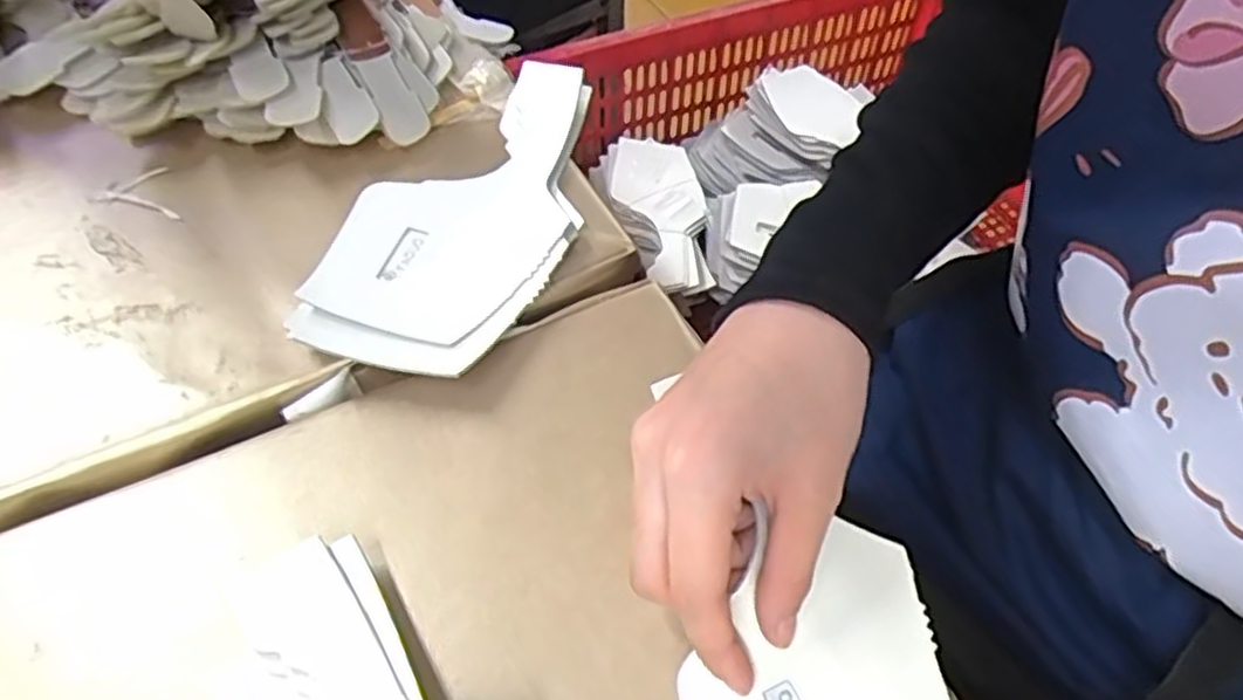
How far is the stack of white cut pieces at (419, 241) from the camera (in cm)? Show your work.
Edge pixels: (567, 65), (370, 366)
Physical span ~ 16.8 cm
Apparent span = sqrt((567 - 370)**2 + (366 - 65)**2) = 360 px
Focal length ~ 810 px
Depth = focal length * physical span / apparent span = 810 * 16.8 / 360 = 37.8 cm
